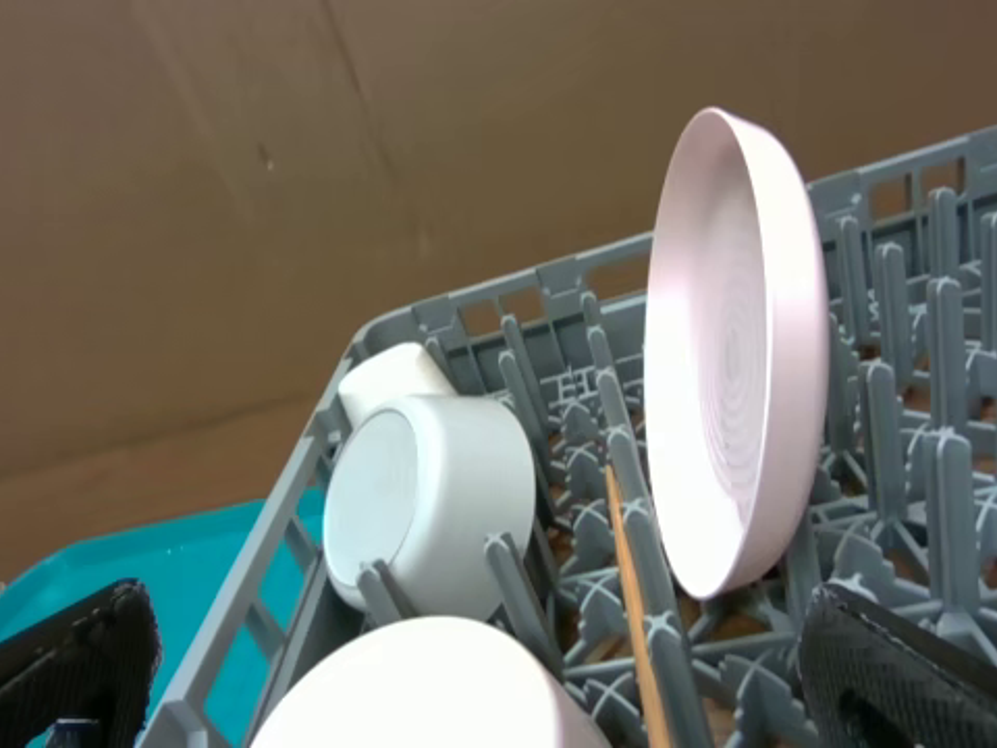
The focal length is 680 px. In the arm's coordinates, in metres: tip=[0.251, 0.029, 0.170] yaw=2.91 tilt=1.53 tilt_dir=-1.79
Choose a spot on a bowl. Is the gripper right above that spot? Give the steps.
Bowl: at (430, 489)
Where the gripper would land: below the image
Error right in the image ≈ -0.050 m
Error up in the image ≈ 0.156 m
Image right, in the arm's axes = (cos(yaw), sin(yaw)) = (cos(2.91), sin(2.91)) = (-0.973, 0.230)
Image up, in the arm's axes = (-sin(yaw), cos(yaw)) = (-0.230, -0.973)
Move = error right × image right + error up × image up = -0.050 × (-0.973, 0.230) + 0.156 × (-0.230, -0.973) = (0.013, -0.163) m
Goal = tip + move = (0.251, 0.029) + (0.013, -0.163) = (0.264, -0.134) m
Distance to move = √(0.013² + (-0.163)²) = 0.164 m
Lined up (within 0.02 m)? 0.164 ≥ 0.02, so no
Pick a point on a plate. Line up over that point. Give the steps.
Plate: at (742, 354)
Where the gripper would land: below the image
Error right in the image ≈ 0.089 m
Error up in the image ≈ 0.189 m
Image right, in the arm's axes = (cos(yaw), sin(yaw)) = (cos(2.91), sin(2.91)) = (-0.973, 0.230)
Image up, in the arm's axes = (-sin(yaw), cos(yaw)) = (-0.230, -0.973)
Move = error right × image right + error up × image up = 0.089 × (-0.973, 0.230) + 0.189 × (-0.230, -0.973) = (-0.130, -0.163) m
Goal = tip + move = (0.251, 0.029) + (-0.130, -0.163) = (0.121, -0.134) m
Distance to move = √((-0.130)² + (-0.163)²) = 0.208 m
Lined up before moving (within 0.02 m)? 0.208 ≥ 0.02, so no
